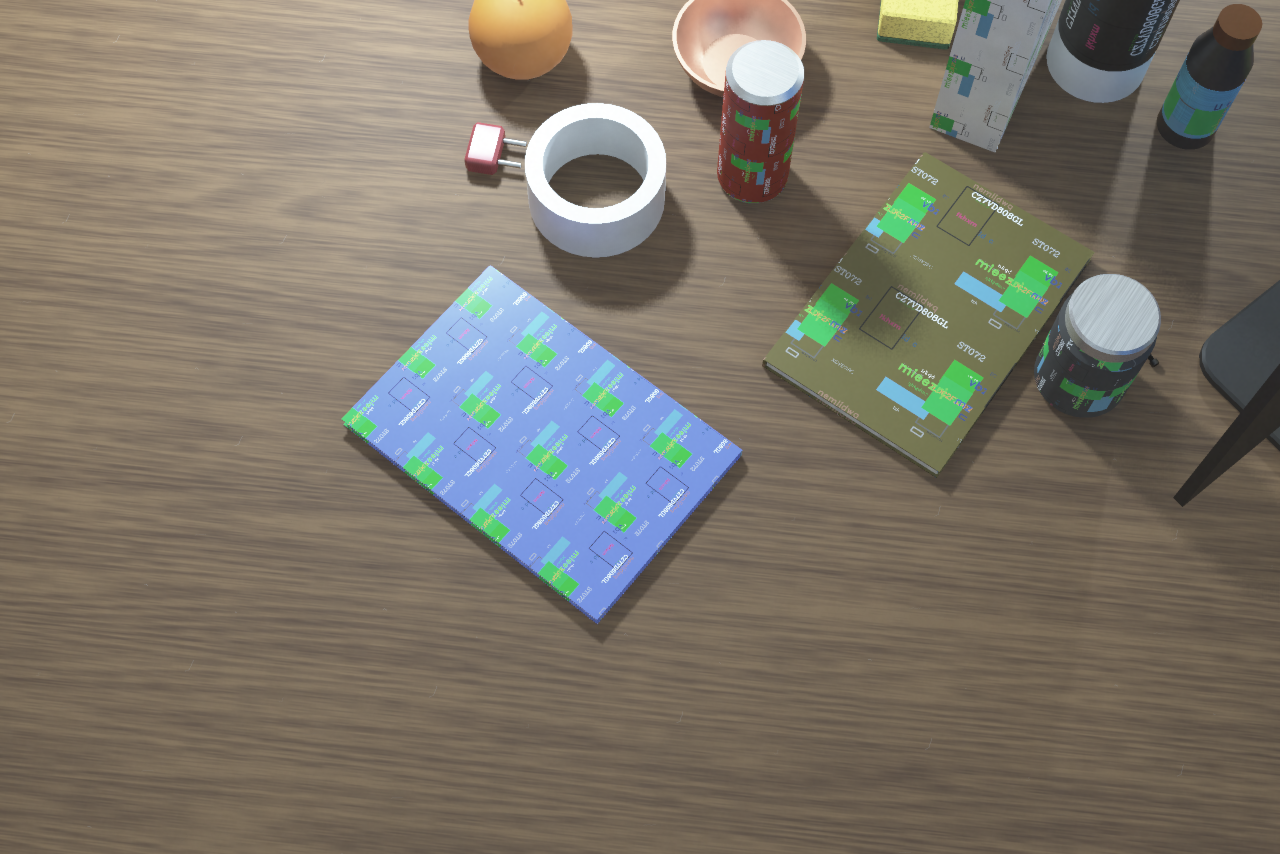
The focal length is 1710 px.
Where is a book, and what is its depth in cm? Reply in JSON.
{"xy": [543, 442], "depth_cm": 117.7}
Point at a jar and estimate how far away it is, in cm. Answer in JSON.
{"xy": [1097, 345], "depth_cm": 110.8}
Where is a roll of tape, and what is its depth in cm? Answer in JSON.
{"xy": [590, 139], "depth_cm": 126.4}
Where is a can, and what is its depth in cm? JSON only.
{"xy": [759, 120], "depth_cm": 116.3}
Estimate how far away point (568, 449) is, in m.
1.175
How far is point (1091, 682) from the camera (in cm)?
112.1
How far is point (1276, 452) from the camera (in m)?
1.188
